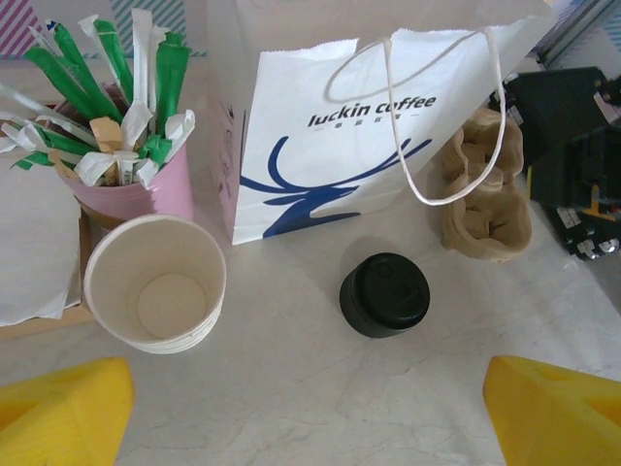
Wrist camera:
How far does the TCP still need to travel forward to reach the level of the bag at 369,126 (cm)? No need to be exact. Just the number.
24
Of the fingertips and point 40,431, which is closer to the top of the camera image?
the fingertips
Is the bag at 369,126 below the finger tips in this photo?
no
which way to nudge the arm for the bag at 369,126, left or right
right
